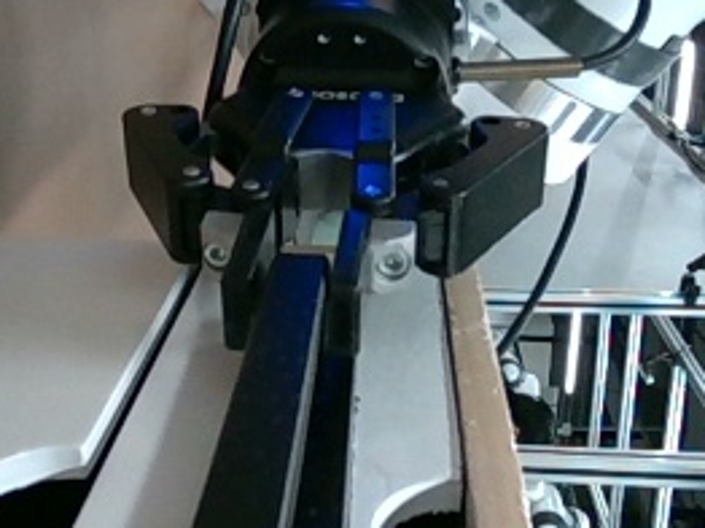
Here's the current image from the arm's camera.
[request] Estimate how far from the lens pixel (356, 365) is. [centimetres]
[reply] 27.6 centimetres
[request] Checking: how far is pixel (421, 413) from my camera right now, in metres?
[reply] 0.256 metres
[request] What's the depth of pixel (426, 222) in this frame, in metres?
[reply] 0.301 metres
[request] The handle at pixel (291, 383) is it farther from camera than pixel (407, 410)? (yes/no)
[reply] No
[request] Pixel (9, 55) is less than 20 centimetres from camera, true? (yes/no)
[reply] No
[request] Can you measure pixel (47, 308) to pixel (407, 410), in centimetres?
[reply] 11.6 centimetres
